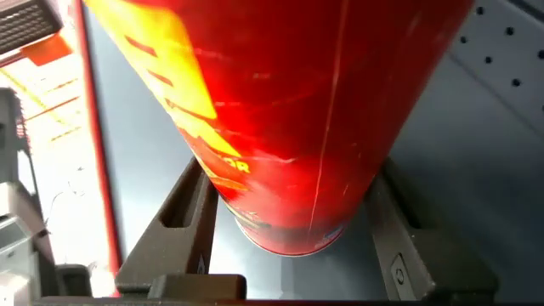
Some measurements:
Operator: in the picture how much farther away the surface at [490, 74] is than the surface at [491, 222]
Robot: 1.1 in, approximately.
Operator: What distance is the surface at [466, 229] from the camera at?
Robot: I'd say 7.0 in.
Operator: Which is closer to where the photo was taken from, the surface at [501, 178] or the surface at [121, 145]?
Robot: The closer one is the surface at [501, 178].
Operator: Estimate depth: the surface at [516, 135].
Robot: Approximately 7.7 in.
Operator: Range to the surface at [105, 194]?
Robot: 8.6 in or so.
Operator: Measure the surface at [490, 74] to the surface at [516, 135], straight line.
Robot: About 1.9 in, straight-line.
